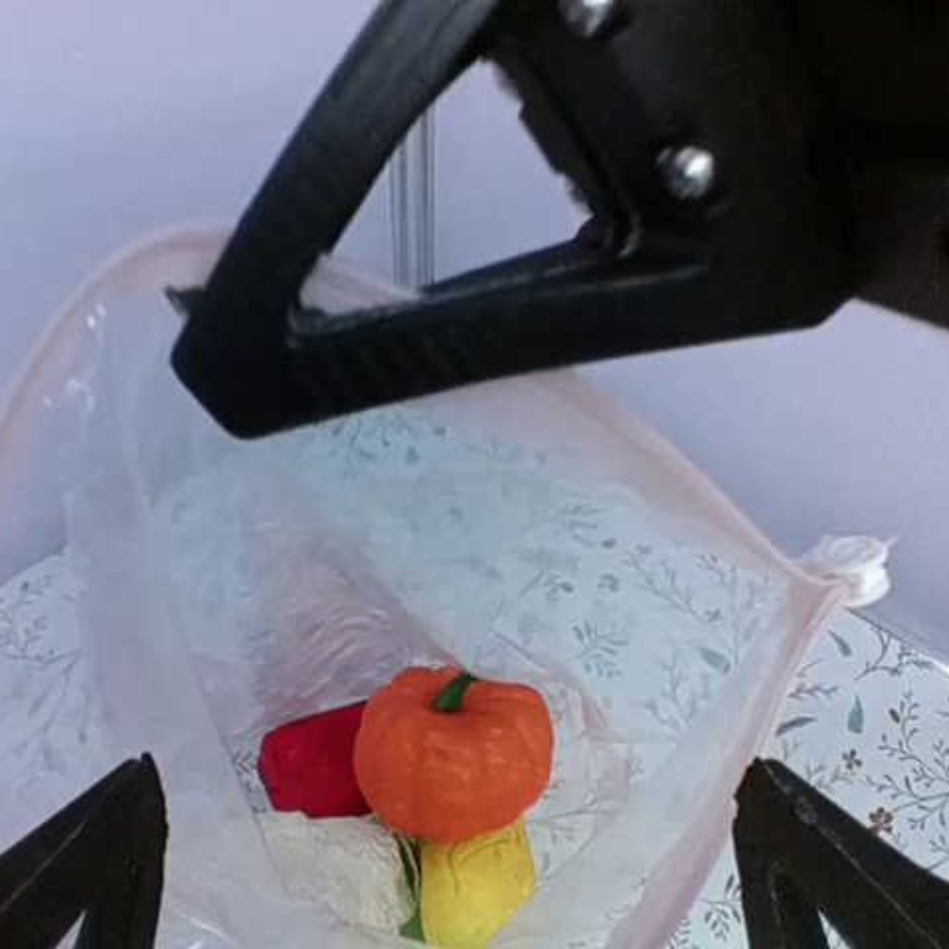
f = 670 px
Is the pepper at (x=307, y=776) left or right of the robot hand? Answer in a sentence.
From the hand's current position, the pepper at (x=307, y=776) is to the left.
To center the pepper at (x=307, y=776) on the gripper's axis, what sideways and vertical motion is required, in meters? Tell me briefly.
You'd move 0.060 m to the left and 0.143 m down.
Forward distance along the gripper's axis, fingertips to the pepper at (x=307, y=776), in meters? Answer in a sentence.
Along the tool axis, the pepper at (x=307, y=776) sits beyond the tool tip by 0.116 m.
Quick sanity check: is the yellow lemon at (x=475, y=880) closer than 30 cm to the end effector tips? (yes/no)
yes
